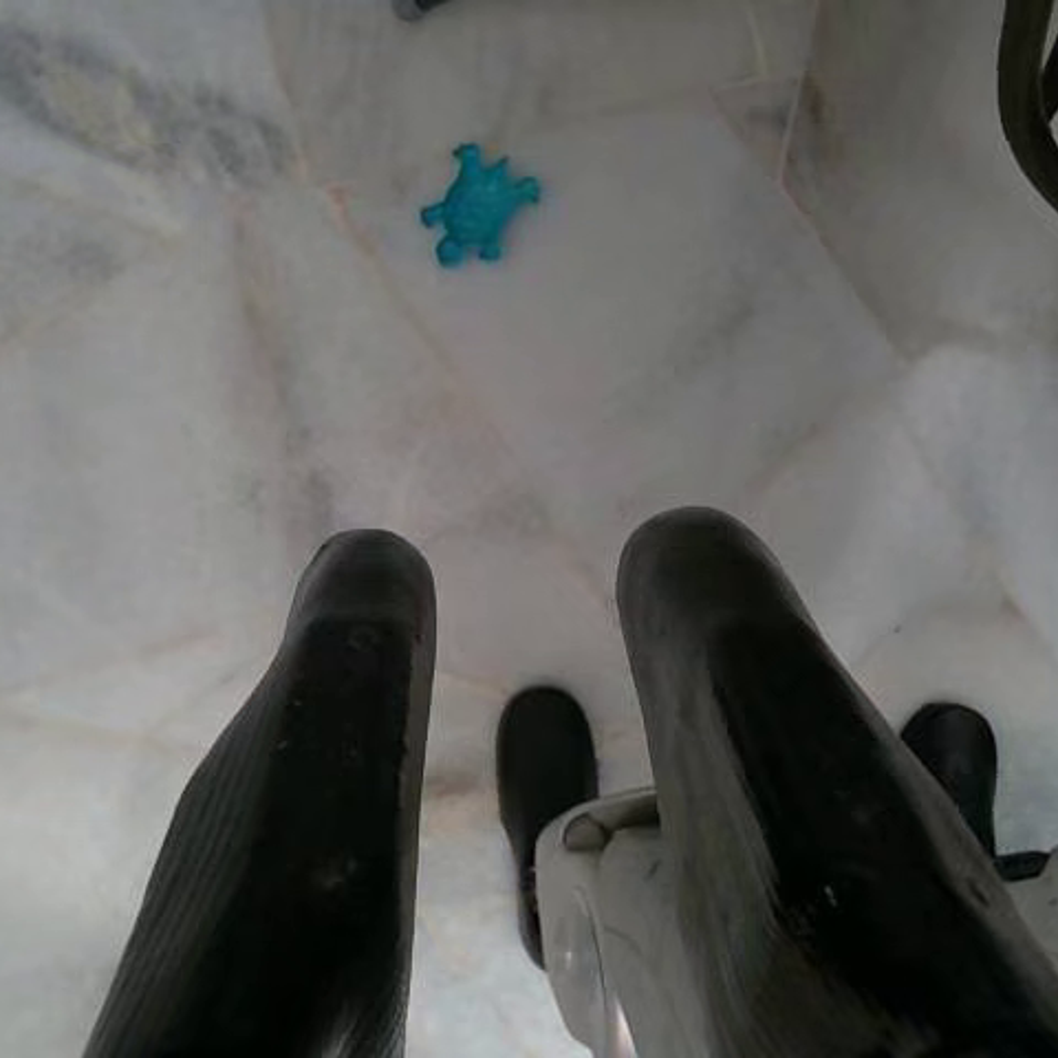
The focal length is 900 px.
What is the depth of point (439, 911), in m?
0.646
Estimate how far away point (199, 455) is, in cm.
67.6
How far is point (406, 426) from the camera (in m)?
0.675
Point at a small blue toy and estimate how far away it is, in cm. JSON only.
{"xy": [481, 203], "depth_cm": 67.3}
